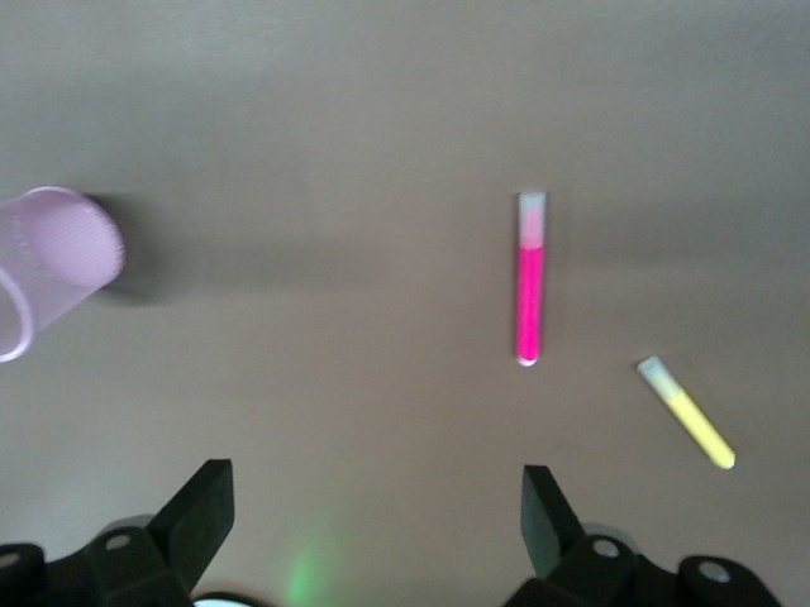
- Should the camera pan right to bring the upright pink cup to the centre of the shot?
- No
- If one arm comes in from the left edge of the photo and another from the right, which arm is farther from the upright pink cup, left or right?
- Right
